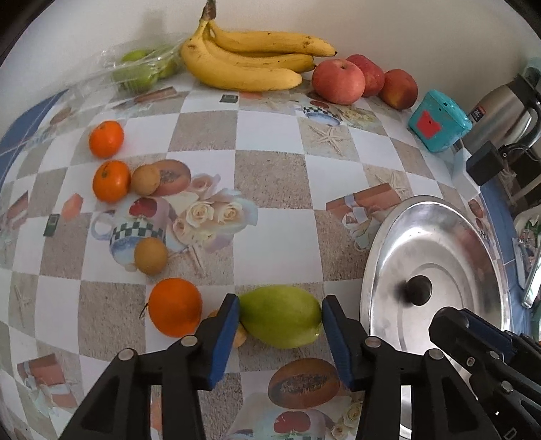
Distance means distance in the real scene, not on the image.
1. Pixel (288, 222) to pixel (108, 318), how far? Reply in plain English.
Around 16.3 cm, point to point.
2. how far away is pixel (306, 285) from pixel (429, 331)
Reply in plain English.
Approximately 9.4 cm.
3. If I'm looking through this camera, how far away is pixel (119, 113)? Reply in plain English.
Estimated at 20.7 cm.
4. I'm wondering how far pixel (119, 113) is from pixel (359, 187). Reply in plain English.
The distance is about 29.6 cm.
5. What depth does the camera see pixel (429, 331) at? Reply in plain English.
Around 9.4 cm.
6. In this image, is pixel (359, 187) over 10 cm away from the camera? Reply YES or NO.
YES
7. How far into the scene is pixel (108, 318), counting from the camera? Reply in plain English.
The camera is 11.8 cm from pixel (108, 318).
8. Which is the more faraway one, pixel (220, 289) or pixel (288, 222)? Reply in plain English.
Pixel (288, 222) is deeper.
